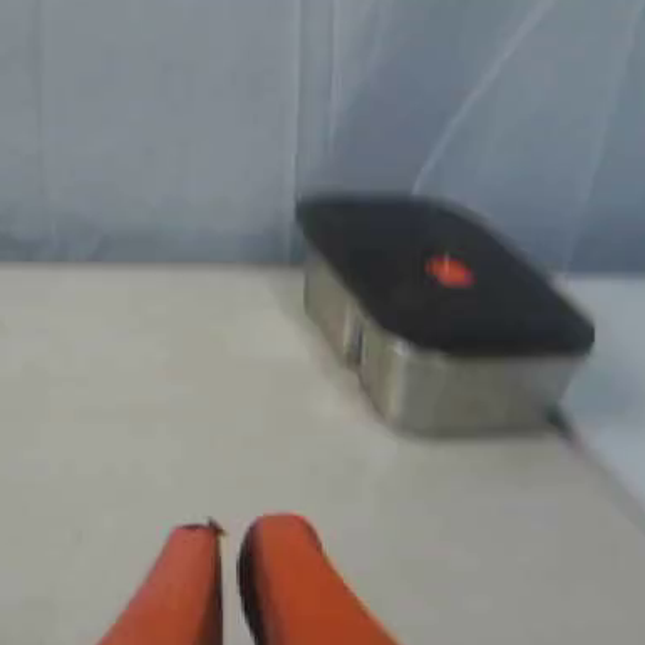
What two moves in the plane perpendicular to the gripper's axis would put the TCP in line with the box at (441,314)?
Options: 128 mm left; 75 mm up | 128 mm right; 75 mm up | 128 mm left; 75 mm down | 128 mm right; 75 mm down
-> 128 mm right; 75 mm down
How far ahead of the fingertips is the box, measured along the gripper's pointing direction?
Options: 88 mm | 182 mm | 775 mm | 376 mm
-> 376 mm
